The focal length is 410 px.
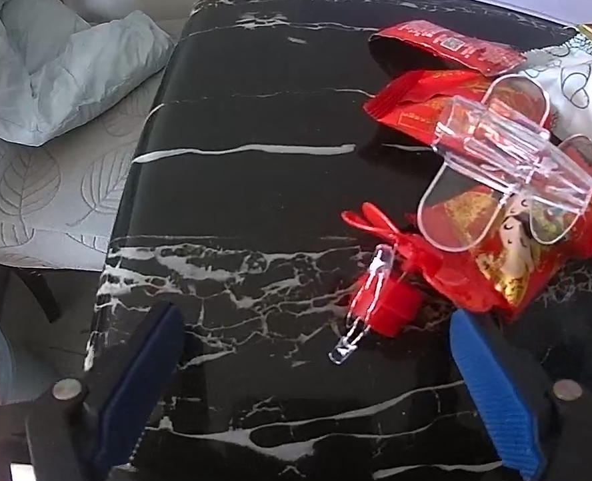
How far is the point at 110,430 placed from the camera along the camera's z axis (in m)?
0.069

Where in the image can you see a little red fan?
(385, 290)

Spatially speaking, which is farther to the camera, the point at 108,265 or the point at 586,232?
the point at 108,265

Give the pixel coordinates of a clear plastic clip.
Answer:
(511, 158)

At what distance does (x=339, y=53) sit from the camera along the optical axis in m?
0.192

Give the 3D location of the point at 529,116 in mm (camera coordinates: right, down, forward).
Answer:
(87, -45, 130)

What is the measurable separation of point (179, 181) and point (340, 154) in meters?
0.066

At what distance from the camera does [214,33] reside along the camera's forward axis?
201 millimetres

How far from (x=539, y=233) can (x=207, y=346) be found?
0.113 m

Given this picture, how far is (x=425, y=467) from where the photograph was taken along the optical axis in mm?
109

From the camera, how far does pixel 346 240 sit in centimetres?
14.5

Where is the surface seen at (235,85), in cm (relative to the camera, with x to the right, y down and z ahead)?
(-2.9, -7.2, 18.1)

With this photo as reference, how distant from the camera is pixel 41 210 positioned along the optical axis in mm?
473

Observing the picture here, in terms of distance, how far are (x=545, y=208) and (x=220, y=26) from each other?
0.189 m

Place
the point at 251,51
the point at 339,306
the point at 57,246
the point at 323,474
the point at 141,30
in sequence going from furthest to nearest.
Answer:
1. the point at 141,30
2. the point at 57,246
3. the point at 251,51
4. the point at 339,306
5. the point at 323,474

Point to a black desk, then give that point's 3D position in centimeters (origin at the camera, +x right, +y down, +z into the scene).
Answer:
[259, 112], at (-1.7, -5.6, 17.4)

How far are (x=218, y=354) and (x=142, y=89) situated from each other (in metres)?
0.559

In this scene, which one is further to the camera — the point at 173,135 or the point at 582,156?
the point at 173,135

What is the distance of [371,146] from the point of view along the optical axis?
0.539 feet

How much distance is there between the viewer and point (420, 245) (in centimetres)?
11.5
